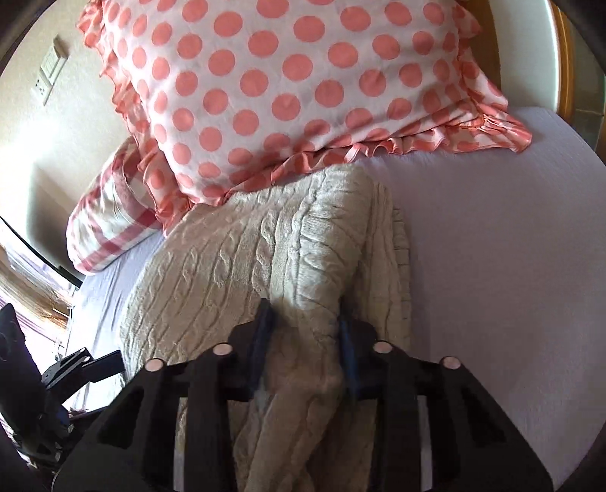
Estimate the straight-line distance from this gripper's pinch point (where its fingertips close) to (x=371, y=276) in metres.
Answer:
0.04

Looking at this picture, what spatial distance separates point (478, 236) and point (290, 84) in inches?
7.95

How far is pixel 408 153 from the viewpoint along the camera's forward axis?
211mm

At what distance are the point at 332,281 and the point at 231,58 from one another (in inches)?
8.24

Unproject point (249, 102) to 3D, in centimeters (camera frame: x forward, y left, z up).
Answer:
(18.7, 5.0, 13.6)

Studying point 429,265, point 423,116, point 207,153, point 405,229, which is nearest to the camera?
point 429,265

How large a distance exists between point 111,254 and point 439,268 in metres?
0.51

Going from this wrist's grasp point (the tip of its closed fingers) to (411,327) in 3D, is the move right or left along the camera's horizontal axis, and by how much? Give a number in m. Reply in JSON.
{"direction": "right", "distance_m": 0.066}

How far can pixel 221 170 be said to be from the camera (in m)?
0.24

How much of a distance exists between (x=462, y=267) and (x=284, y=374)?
0.428 feet

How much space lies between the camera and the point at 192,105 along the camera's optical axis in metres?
0.19

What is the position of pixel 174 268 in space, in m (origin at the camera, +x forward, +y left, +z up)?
(0.154, 0.094, -0.017)

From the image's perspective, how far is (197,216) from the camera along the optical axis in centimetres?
21.8

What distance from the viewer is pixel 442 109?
188 millimetres

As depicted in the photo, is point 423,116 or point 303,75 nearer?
point 303,75

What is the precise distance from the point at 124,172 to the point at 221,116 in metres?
0.18

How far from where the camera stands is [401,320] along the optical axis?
108 mm

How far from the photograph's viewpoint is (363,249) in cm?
12.8

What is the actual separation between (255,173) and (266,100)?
0.10 m

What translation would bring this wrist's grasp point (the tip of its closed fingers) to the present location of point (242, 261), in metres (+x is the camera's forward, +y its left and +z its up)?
(0.012, 0.038, 0.027)

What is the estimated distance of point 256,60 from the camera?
15.8cm

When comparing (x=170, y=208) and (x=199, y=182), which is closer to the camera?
(x=199, y=182)

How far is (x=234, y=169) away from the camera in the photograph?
247mm

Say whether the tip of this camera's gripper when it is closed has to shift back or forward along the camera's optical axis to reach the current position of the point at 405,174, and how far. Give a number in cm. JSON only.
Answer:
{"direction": "forward", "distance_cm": 6.7}

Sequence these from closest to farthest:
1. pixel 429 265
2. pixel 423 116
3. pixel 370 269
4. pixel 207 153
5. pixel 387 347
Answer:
1. pixel 387 347
2. pixel 370 269
3. pixel 429 265
4. pixel 423 116
5. pixel 207 153

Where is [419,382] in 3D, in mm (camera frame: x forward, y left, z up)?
(61, -39, -46)

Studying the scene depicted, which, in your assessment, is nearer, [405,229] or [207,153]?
[405,229]
